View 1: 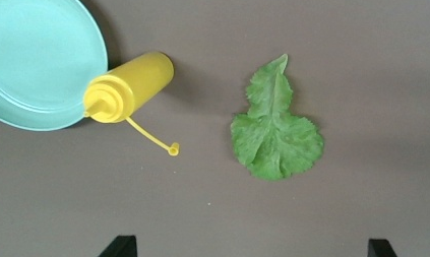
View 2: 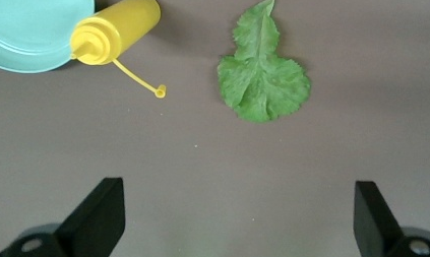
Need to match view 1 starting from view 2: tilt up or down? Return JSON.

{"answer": "up"}

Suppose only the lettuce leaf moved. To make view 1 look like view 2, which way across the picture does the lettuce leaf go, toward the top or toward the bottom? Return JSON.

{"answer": "toward the top"}

